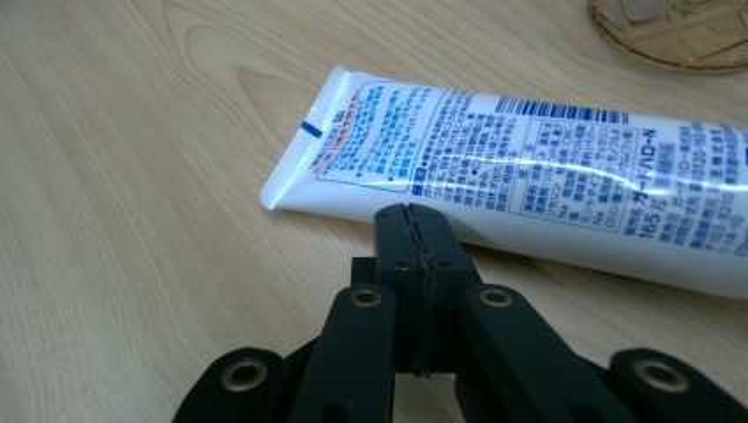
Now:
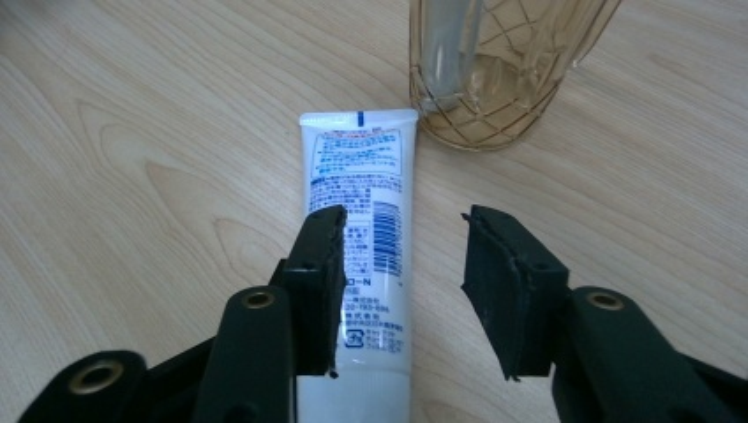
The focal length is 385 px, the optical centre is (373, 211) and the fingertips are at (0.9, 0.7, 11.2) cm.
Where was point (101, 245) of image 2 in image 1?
[177, 159]
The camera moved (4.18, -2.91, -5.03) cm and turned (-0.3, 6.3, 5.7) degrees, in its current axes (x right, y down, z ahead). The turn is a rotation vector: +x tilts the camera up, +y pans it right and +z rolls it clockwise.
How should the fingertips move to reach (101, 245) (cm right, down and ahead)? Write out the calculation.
Same point in image 1: (177, 159)
Lens distortion: small
Without the rotation = (177, 159) rotated by (0.3, -6.3, -5.7) degrees = (115, 177)
Parallax in y = 177 - 245 = -68 px
Pixels from centre = 177 - 211 = -34 px
Depth = (focal length * move down - pixels from centre * move ahead) / parallax = (385 * (-2.91) - (-34) * (-5.03)) / (-68) = (-1120.35 - 171.02) / (-68) = -1291.37 / (-68) = 19.0 cm
Right of the camera ~ -13.6 cm
Down from the camera ~ 1.7 cm
Offset = (right, down, depth) - fingertips = (-13.6, 1.7, 19.0) - (0.9, 0.7, 11.2) = (-14.5, 1.0, 7.8) cm
If I closed now, would that point be between the fingertips? no
